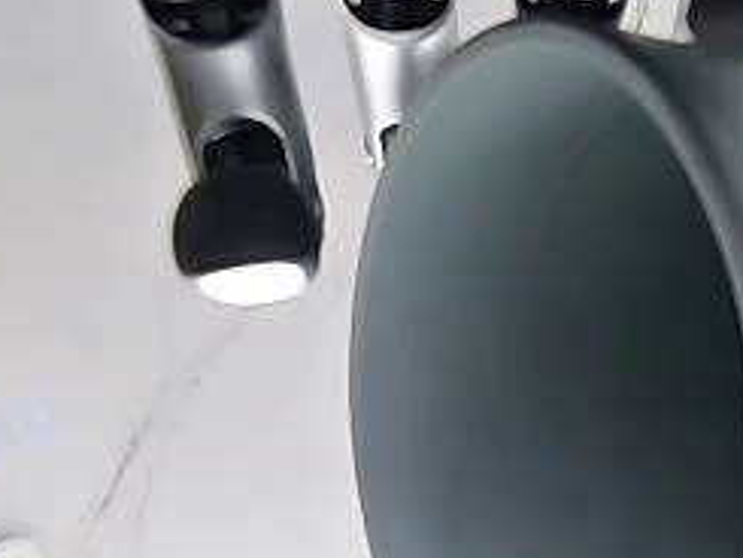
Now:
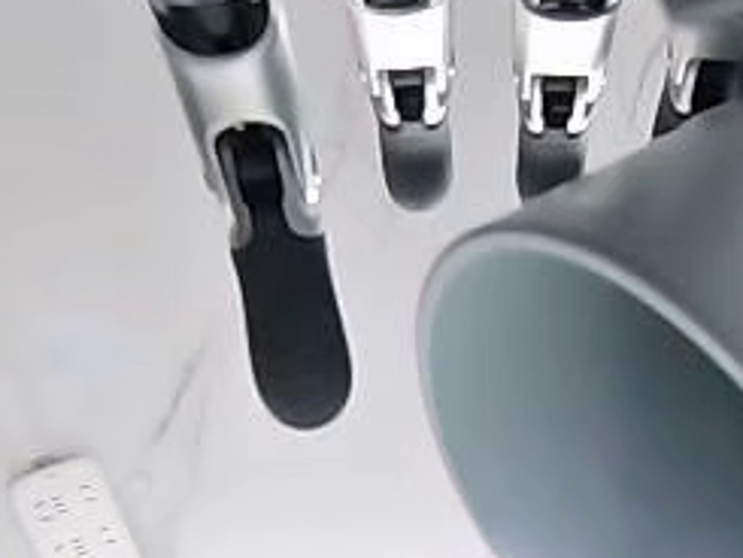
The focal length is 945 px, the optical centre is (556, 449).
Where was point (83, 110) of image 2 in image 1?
[25, 186]
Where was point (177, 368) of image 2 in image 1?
[121, 443]
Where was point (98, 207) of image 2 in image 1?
[40, 282]
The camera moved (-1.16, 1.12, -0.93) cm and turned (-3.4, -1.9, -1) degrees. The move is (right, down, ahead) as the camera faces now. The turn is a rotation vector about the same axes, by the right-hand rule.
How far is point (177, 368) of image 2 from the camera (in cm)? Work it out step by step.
In image 1: (121, 443)
Lens distortion: small
Corrected for the turn = (121, 443) rotated by (3.4, 1.9, 1) degrees = (158, 380)
Shift in x = 158 - 177 = -19 px
Pixels from centre = 158 - 556 = -398 px
Depth = (focal length · move right - pixels from centre · move ahead) / shift = (945 · (-1.16) - (-398) · (-0.93)) / (-19) = (-1096.2 - 370.14) / (-19) = -1466.34 / (-19) = 77.2 cm
